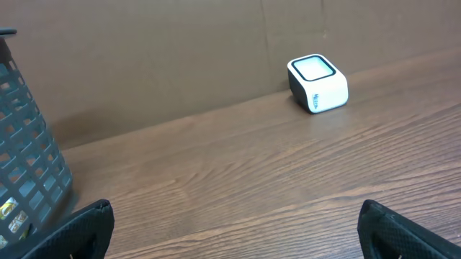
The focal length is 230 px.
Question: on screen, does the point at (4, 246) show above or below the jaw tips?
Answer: The point at (4, 246) appears below the jaw tips in the photo.

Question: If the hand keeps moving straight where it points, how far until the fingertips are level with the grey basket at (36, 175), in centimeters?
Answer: Something like 18.8 cm.

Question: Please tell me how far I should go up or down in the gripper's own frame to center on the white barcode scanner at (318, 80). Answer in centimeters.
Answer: It's 4.6 cm down.

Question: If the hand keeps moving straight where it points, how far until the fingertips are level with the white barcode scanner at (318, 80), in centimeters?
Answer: Something like 40.3 cm.

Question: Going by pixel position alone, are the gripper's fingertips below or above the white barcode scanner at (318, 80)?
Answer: The gripper's fingertips appear below the white barcode scanner at (318, 80) in the picture.

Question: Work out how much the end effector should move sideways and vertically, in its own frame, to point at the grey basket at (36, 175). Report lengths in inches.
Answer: The gripper should go 10.6 in left and 4.9 in down.

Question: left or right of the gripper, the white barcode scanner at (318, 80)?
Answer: Right.

